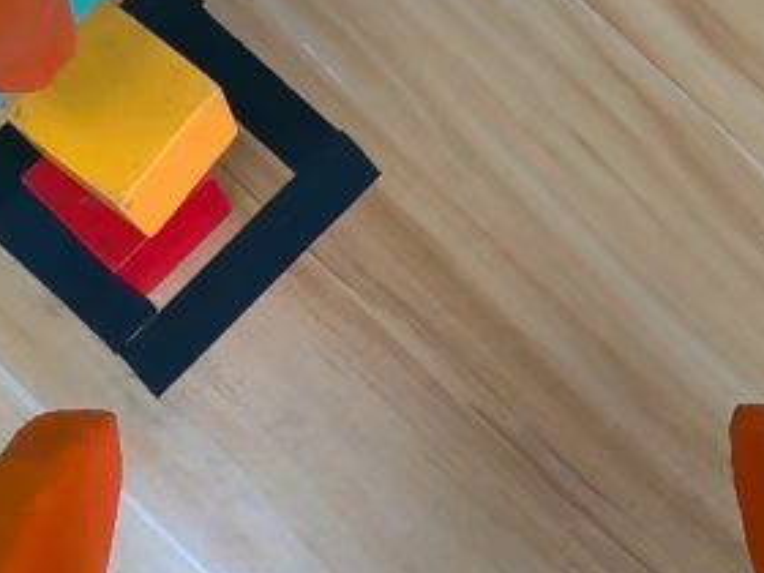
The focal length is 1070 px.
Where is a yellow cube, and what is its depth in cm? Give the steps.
Position in the image: (132, 115)
Edge pixels: (78, 180), (179, 55)
Size in pixels = sqrt((179 - 78)^2 + (180 - 55)^2) = 161 px
Real size: about 4.1 cm
Depth = focal length * real size / size in pixels = 1070 * 4.1 / 161 = 27.2 cm
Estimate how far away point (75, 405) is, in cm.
34.2
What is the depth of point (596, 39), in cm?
35.0
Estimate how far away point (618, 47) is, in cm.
34.9
